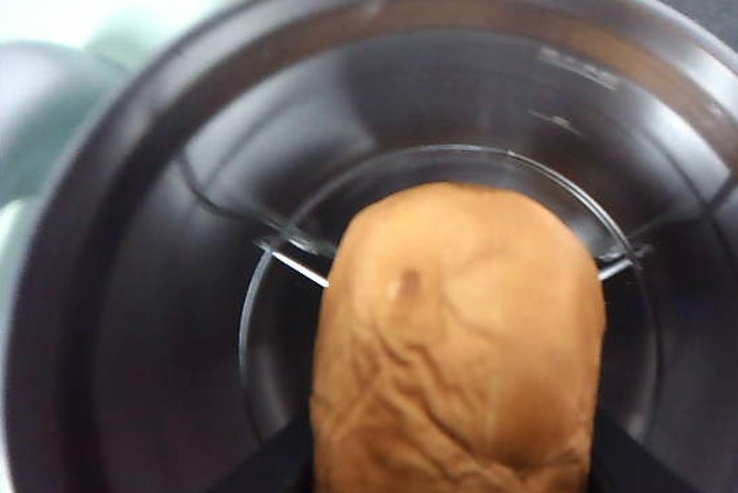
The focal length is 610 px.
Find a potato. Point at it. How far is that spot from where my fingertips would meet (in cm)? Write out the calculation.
Where the fingertips would meet: pixel (445, 402), depth ≈ 12.3 cm
Potato: pixel (454, 387), depth ≈ 8.3 cm
Forward = object depth − fingertip depth = 8.3 − 12.3 = -4.0 cm
Right of the fingertips ≈ 0.1 cm
Down from the fingertips ≈ -1.2 cm
Total distance = √(forward² + right² + down²) = √((-4.0)² + 0.1² + (-1.2)²) = 4.2 cm
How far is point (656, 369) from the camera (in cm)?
14.6
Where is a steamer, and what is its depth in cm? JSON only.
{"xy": [704, 92], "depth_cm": 9.7}
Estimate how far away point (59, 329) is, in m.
0.129
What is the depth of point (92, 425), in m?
0.128
